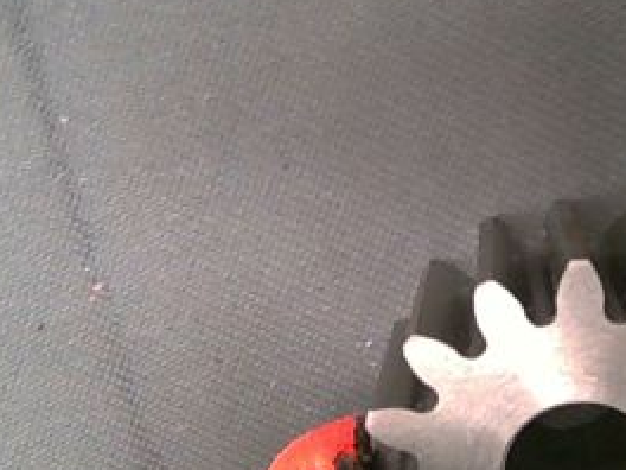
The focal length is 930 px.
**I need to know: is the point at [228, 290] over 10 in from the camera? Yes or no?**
No.

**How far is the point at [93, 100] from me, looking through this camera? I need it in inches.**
4

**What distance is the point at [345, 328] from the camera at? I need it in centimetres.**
11

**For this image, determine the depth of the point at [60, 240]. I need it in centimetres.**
12

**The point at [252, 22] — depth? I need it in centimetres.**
11

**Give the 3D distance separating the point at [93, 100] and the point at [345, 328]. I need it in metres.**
0.04

